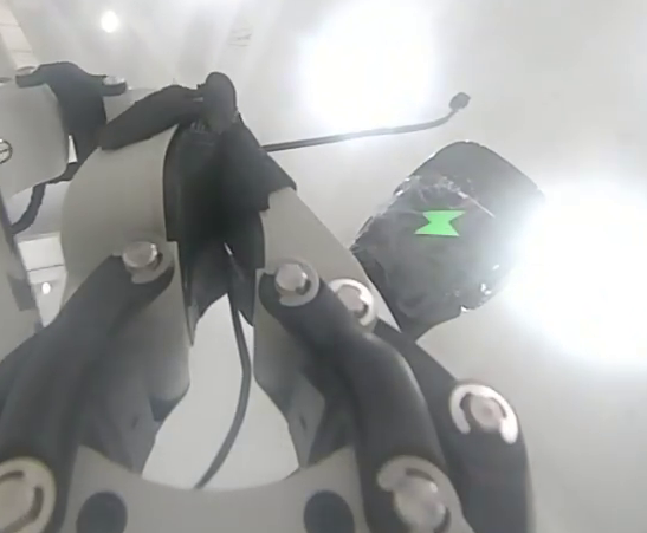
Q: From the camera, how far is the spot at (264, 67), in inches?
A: I'd estimate 143.3 inches.
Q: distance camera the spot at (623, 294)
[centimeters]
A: Somewhere near 232.1 centimeters.
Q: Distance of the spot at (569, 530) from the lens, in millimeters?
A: Roughly 3019 millimeters from the viewpoint.
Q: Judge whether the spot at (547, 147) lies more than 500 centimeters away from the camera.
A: no
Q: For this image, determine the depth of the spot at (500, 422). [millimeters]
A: Roughly 88 millimeters.
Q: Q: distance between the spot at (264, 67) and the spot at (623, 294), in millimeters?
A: It's about 2535 millimeters.
